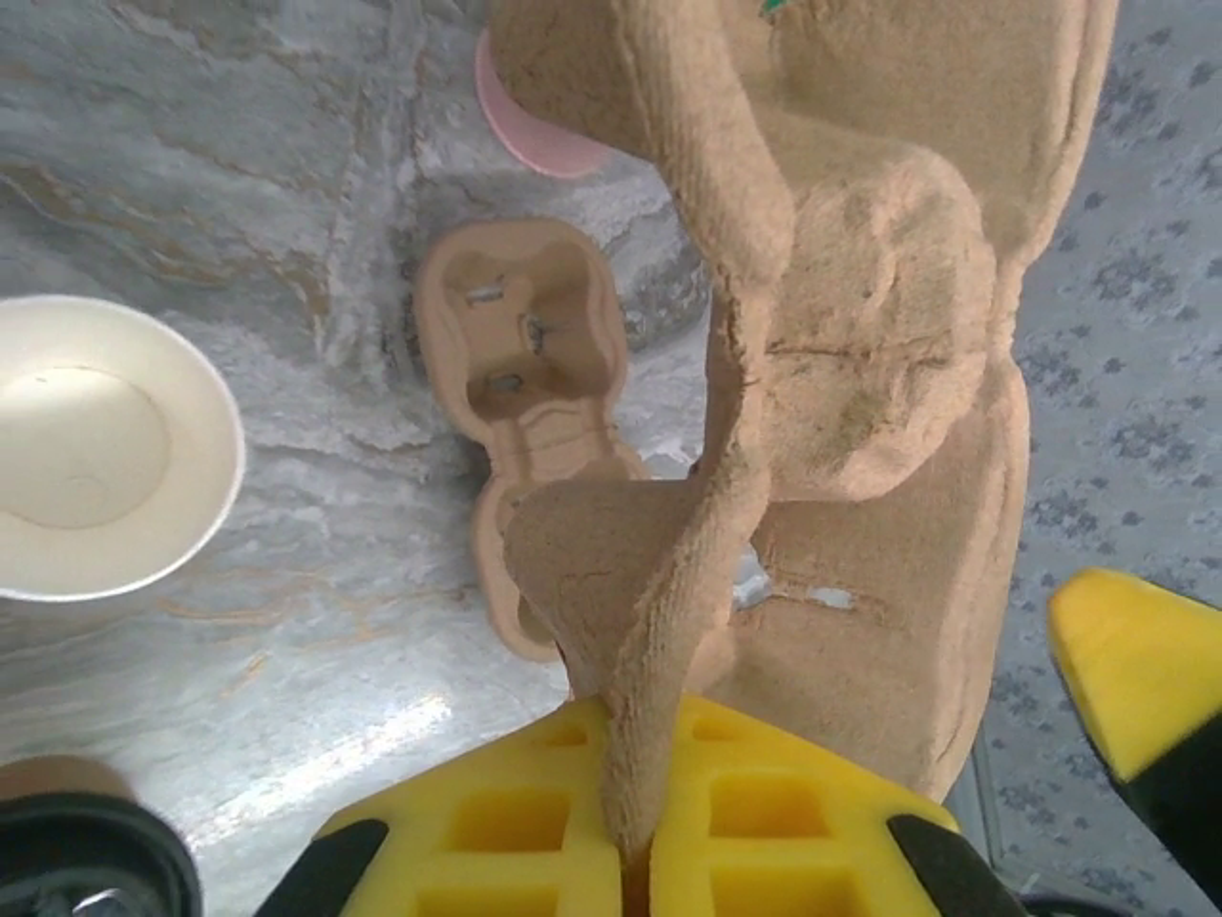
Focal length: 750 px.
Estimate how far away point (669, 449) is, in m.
0.467
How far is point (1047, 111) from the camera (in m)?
0.095
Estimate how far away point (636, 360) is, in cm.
45.1
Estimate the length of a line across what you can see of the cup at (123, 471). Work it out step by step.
True size ≈ 8.4 cm
Opposite edges: (123, 306), (123, 591)
Size in the image = 591 - 306 = 285 px
